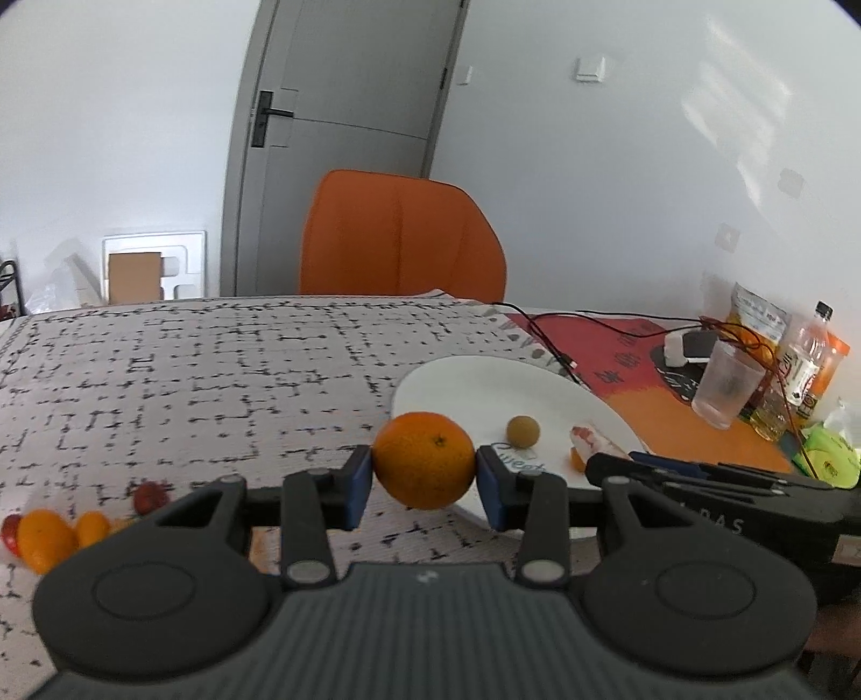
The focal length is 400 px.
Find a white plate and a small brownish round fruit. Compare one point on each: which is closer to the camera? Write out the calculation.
White plate: at (485, 383), depth ≈ 35.8 cm
Small brownish round fruit: at (523, 431), depth ≈ 30.9 cm
Comparison: 30.9 < 35.8
Closer: small brownish round fruit
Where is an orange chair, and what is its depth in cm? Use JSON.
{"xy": [401, 237], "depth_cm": 82.7}
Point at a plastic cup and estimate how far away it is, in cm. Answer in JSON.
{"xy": [727, 385], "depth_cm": 42.2}
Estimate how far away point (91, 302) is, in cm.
111.1
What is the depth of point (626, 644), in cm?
3.9
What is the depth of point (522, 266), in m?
1.26
